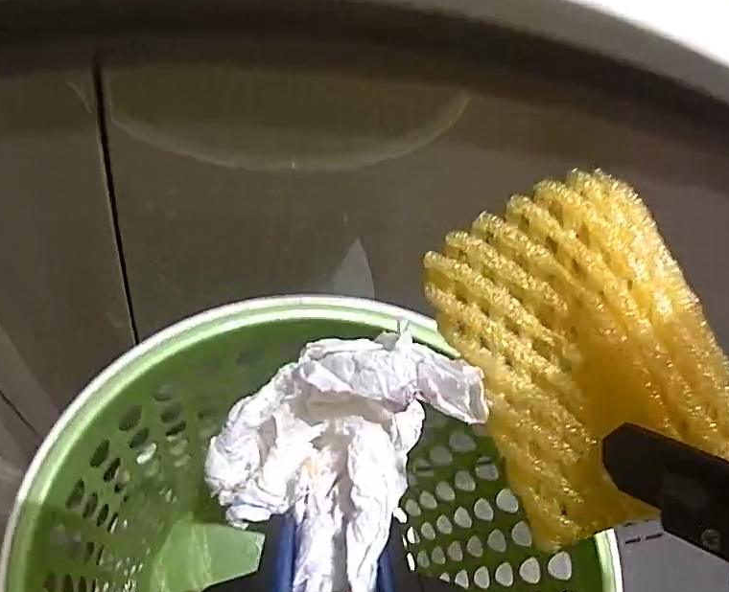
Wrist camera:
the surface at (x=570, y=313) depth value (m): 0.138
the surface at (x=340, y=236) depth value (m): 0.301
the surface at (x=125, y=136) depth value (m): 0.202
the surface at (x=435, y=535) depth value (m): 0.362
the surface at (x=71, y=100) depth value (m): 0.179
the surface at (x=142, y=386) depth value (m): 0.232
